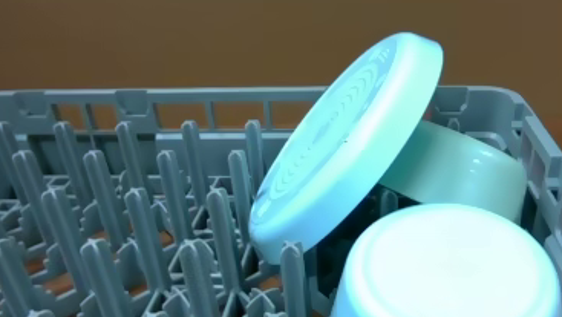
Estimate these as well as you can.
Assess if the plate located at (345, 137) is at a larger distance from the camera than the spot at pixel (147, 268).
No
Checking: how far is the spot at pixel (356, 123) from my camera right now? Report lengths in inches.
It's 10.5 in away.
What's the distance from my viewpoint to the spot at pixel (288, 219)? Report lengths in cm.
It's about 27.5 cm away.
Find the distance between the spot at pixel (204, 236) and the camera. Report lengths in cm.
I'd estimate 40.6 cm.
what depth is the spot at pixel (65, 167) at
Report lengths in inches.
20.2 in.
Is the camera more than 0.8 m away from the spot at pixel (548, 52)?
No
